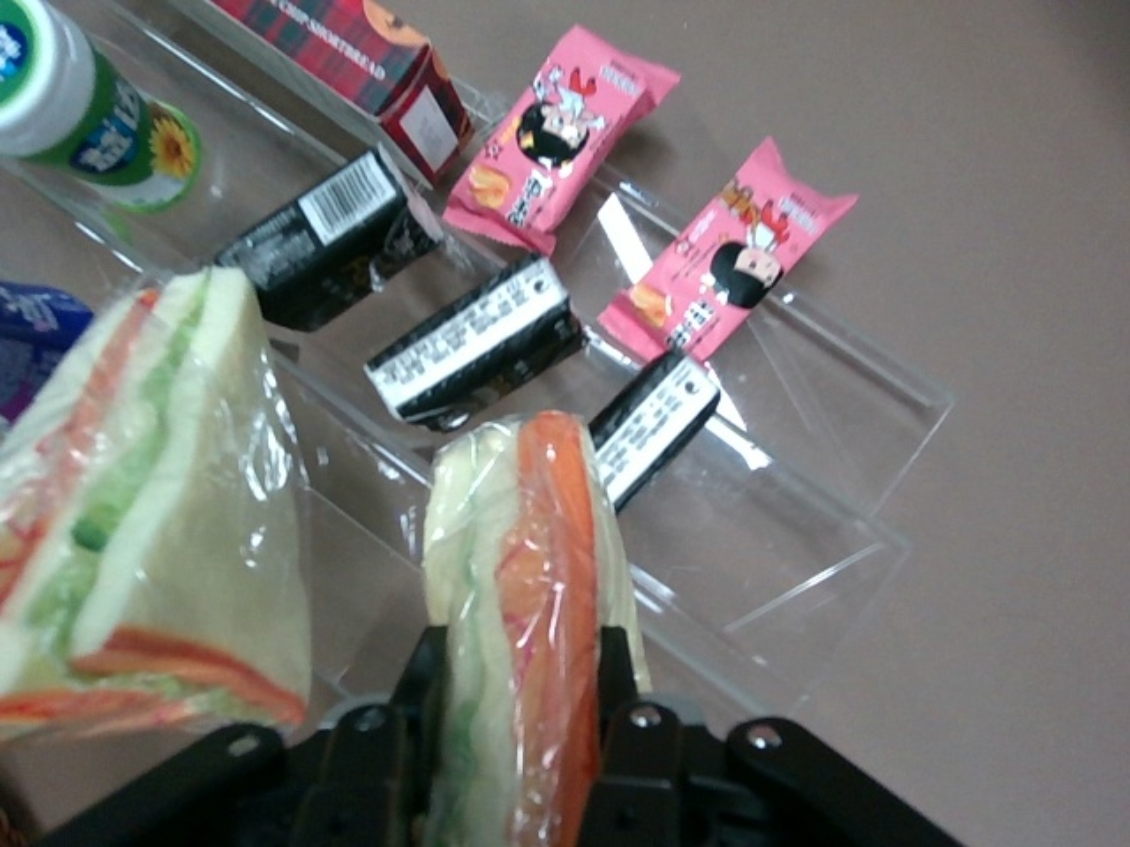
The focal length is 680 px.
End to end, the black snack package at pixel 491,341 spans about 2.9 in.
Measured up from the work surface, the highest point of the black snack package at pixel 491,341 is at 5.7 in.
